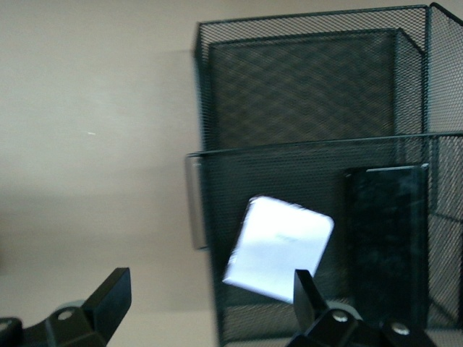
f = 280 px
How much jaw opening does the lilac phone @ (278,248) require, in meters?
0.075 m.
Give the 3D distance separating the lilac phone @ (278,248) and the long black phone @ (387,246). I need it in meters.
0.098 m.
